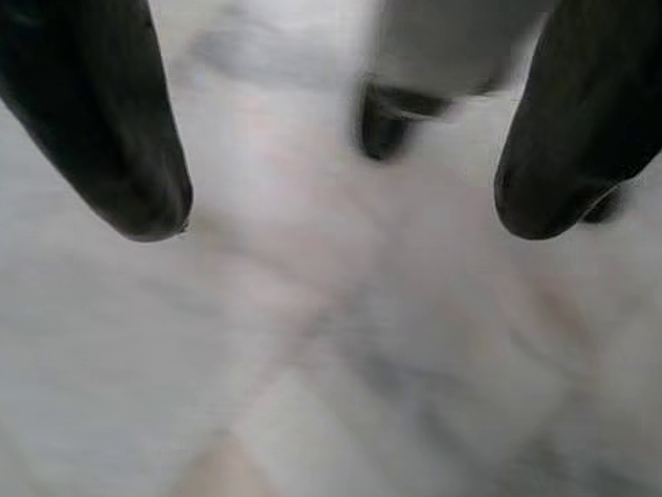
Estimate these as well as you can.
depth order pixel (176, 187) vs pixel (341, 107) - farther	pixel (341, 107)
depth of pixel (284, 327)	611 mm
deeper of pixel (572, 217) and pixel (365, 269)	pixel (365, 269)
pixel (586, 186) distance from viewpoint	81 mm
